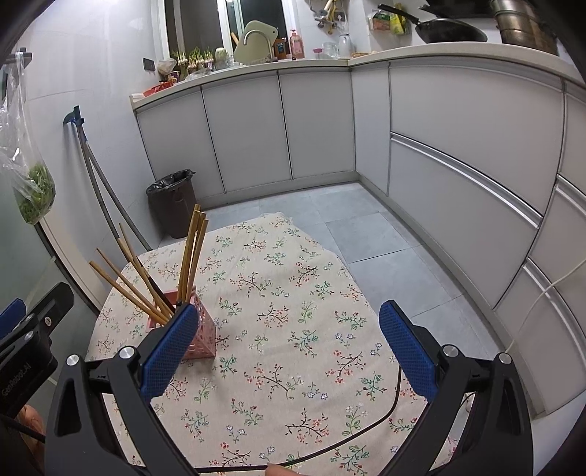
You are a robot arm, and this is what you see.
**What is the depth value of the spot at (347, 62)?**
902 millimetres

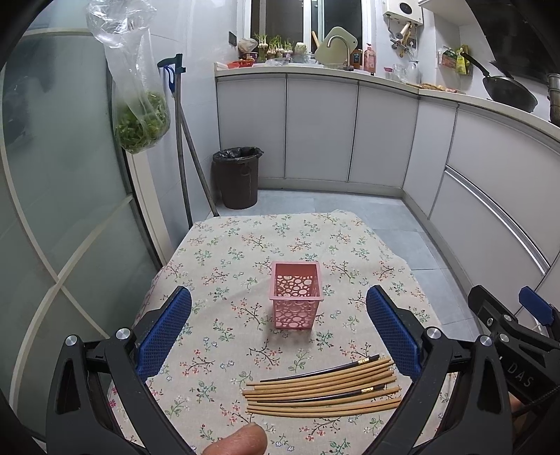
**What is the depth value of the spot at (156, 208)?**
481 millimetres

